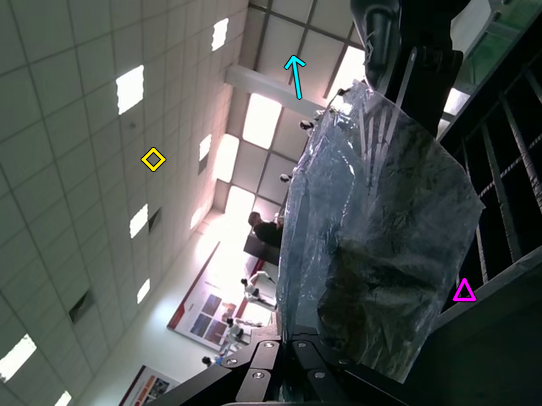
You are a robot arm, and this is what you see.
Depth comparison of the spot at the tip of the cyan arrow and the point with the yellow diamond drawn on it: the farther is the spot at the tip of the cyan arrow.
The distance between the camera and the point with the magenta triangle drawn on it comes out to 1 foot.
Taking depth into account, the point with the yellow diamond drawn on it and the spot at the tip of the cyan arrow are 13 feet apart.
